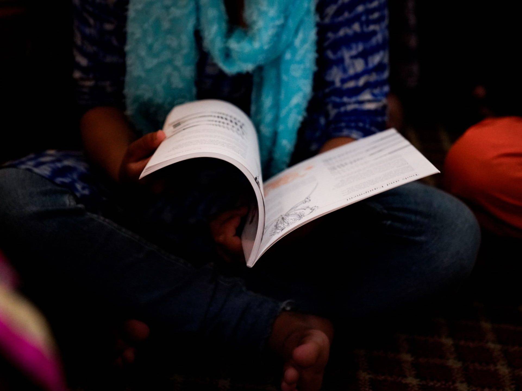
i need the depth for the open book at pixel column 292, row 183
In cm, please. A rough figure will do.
82 cm
